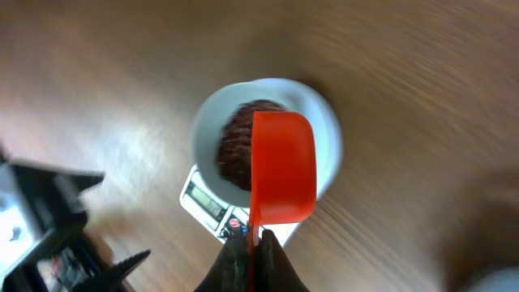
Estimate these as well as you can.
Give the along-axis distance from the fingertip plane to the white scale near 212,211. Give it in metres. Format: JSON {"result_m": 0.209}
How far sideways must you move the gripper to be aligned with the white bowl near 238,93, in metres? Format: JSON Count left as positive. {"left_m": 0.020}
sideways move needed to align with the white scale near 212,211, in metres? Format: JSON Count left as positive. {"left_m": 0.061}
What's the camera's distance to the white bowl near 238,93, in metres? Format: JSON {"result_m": 0.270}
